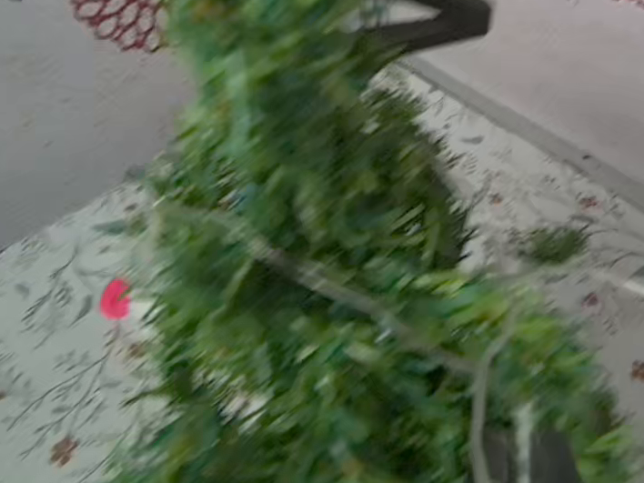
If I'm looking through this camera, how far away is pixel (379, 257)?
A) 0.19 meters
B) 0.13 meters
A
If I'm looking through this camera, how far away is pixel (0, 26)?
A) 2.42 meters
B) 0.66 meters
C) 1.26 meters
D) 4.65 meters
B
If I'm looking through this camera, how far away is pixel (369, 293)?
A) 0.47 meters
B) 0.20 meters
C) 0.30 meters
D) 0.13 meters
B
If I'm looking through this camera, how far away is pixel (4, 81)?
A) 0.68 meters
B) 1.36 meters
A
If I'm looking through this camera, how far away is pixel (266, 259)?
A) 0.12 meters
B) 0.20 meters
B
